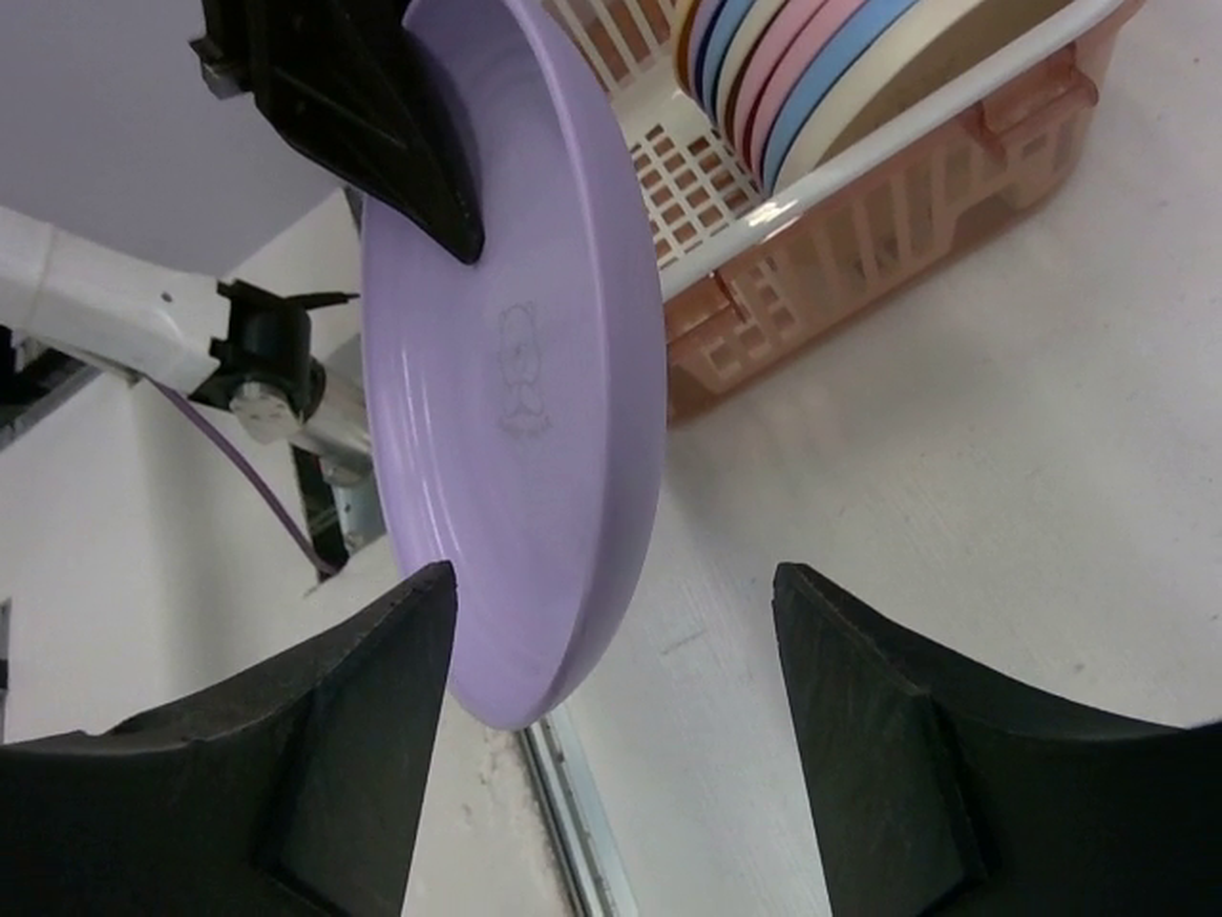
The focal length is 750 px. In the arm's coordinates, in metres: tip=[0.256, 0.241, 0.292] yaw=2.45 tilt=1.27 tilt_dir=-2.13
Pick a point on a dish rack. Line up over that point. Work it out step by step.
Dish rack: at (760, 276)
Going straight down, the gripper lands at: (610, 581)
Offset right in the picture ≈ 0.003 m
Offset up in the picture ≈ 0.192 m
Picture right, in the arm's axes = (cos(yaw), sin(yaw)) = (cos(2.45), sin(2.45)) = (-0.770, 0.638)
Picture up, in the arm's axes = (-sin(yaw), cos(yaw)) = (-0.638, -0.770)
Move = offset right * picture right + offset up * picture up = 0.003 * (-0.770, 0.638) + 0.192 * (-0.638, -0.770) = (-0.125, -0.146) m
Goal = tip + move = (0.256, 0.241) + (-0.125, -0.146) = (0.131, 0.095) m
Length of the move = sqrt((-0.125)^2 + (-0.146)^2) = 0.192 m
Lined up already (within 0.02 m)? 0.192 >= 0.02, so no
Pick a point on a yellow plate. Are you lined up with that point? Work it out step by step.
Yellow plate: at (940, 39)
Going straight down, the gripper lands at: (610, 581)
Offset right in the picture ≈ 0.097 m
Offset up in the picture ≈ 0.231 m
Picture right, in the arm's axes = (cos(yaw), sin(yaw)) = (cos(2.45), sin(2.45)) = (-0.770, 0.638)
Picture up, in the arm's axes = (-sin(yaw), cos(yaw)) = (-0.638, -0.770)
Move = offset right * picture right + offset up * picture up = 0.097 * (-0.770, 0.638) + 0.231 * (-0.638, -0.770) = (-0.222, -0.116) m
Goal = tip + move = (0.256, 0.241) + (-0.222, -0.116) = (0.034, 0.125) m
Length of the move = sqrt((-0.222)^2 + (-0.116)^2) = 0.250 m
Lined up (within 0.02 m)? 0.250 >= 0.02, so no
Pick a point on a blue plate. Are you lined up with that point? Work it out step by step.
Blue plate: at (860, 29)
Going straight down, the gripper lands at: (610, 581)
Offset right in the picture ≈ 0.069 m
Offset up in the picture ≈ 0.255 m
Picture right, in the arm's axes = (cos(yaw), sin(yaw)) = (cos(2.45), sin(2.45)) = (-0.770, 0.638)
Picture up, in the arm's axes = (-sin(yaw), cos(yaw)) = (-0.638, -0.770)
Move = offset right * picture right + offset up * picture up = 0.069 * (-0.770, 0.638) + 0.255 * (-0.638, -0.770) = (-0.216, -0.152) m
Goal = tip + move = (0.256, 0.241) + (-0.216, -0.152) = (0.040, 0.089) m
Length of the move = sqrt((-0.216)^2 + (-0.152)^2) = 0.264 m
Lined up (within 0.02 m)? 0.264 >= 0.02, so no
